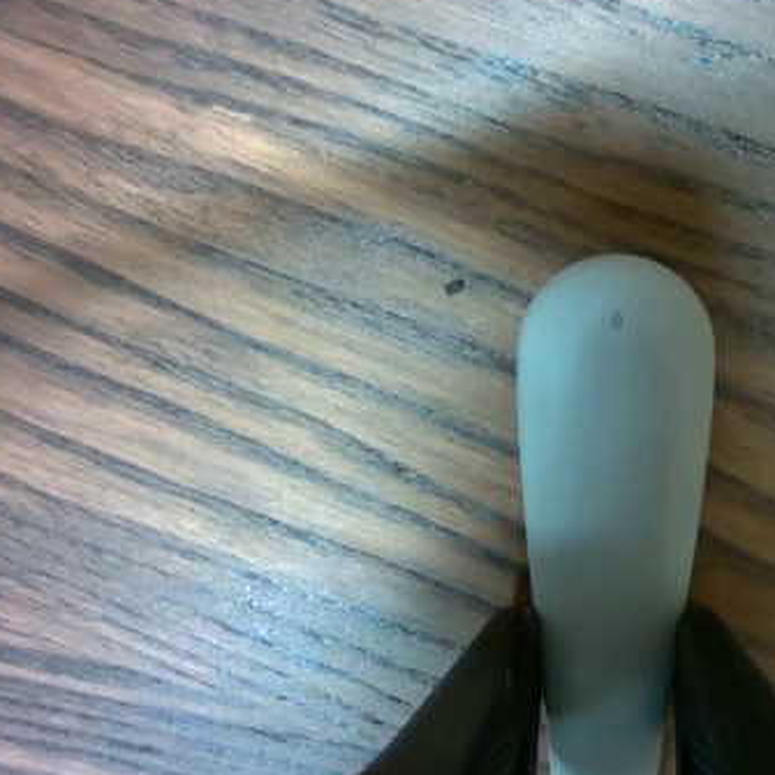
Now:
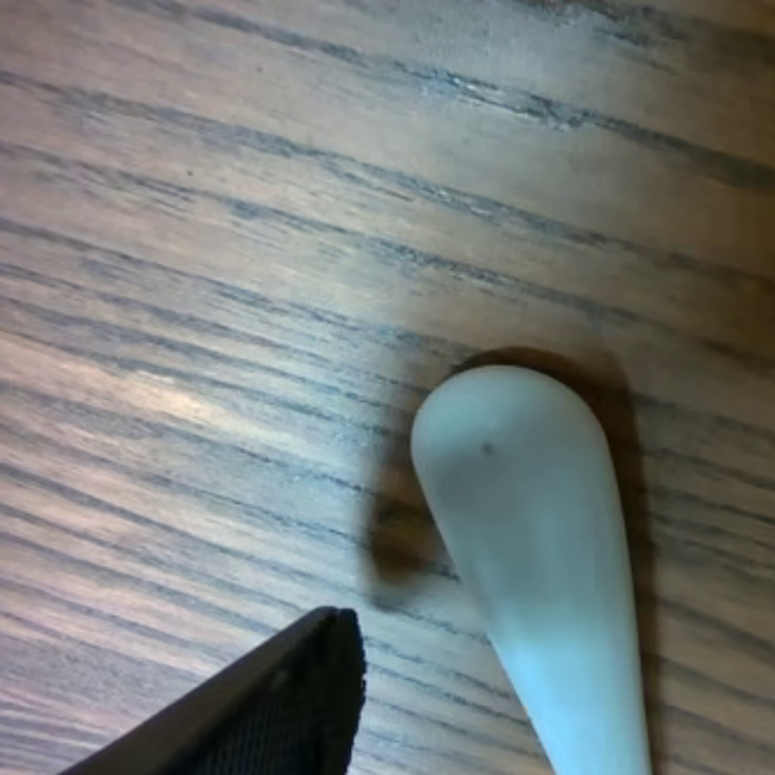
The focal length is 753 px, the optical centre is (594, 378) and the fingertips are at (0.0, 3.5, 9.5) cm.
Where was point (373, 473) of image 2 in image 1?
[451, 234]
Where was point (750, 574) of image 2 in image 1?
out of view
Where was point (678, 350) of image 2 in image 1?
out of view
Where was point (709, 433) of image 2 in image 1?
out of view
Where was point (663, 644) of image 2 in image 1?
[744, 462]
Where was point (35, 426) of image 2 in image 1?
[71, 177]
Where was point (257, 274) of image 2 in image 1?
out of view
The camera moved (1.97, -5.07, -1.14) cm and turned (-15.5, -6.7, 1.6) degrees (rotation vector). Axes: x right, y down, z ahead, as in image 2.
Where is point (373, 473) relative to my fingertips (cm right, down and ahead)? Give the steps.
Match in image 1: (451, 234)
Lens distortion: small
Without the rotation = (451, 234) rotated by (15.5, 6.7, -1.6) degrees = (525, 13)
Disparity in y = 13 − 473 = -460 px
Pixels from centre = 13 − 378 = -365 px
Depth = (focal length × move down − pixels from centre × move ahead) / disparity = (753 × (-5.07) − (-365) × (-1.14)) / (-460) = (-3817.71 − 416.1) / (-460) = -4233.81 / (-460) = 9.2 cm
Right of the camera = (x − centre x) × depth / focal length = (373 − 594) × 9.2 / 753 = -2.7 cm
Down from the camera = (y − centre y) × depth / focal length = (473 − 378) × 9.2 / 753 = 1.2 cm
From the fingertips = (right, down, depth) − fingertips = (-2.7, 1.2, 9.2) − (0.0, 3.5, 9.5) = (-2.7, -2.3, -0.3) cm
Would the fingertips close on that exact spot? no
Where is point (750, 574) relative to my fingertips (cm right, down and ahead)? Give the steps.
Match in image 1: out of view, so can't triangulate
Depth by eye ≈ 9.3 cm
Right of the camera = (x − centre x) × depth / focal length = (750 − 594) × 9.3 / 753 = 1.9 cm
Down from the camera = (y − centre y) × depth / focal length = (574 − 378) × 9.3 / 753 = 2.4 cm
From the fingertips = (right, down, depth) − fingertips = (1.9, 2.4, 9.3) − (0.0, 3.5, 9.5) = (1.9, -1.1, -0.2) cm
Would the fingertips close on that exact spot? maybe
